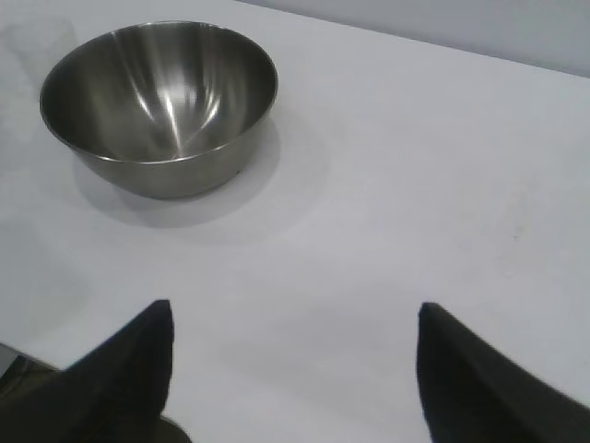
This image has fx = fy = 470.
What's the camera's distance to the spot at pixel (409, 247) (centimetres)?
31

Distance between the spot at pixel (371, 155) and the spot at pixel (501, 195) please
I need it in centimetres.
10

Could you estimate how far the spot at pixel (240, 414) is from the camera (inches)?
9

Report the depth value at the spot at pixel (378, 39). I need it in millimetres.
472

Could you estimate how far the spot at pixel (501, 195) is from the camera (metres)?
0.35

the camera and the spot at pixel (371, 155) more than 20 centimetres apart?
Yes.

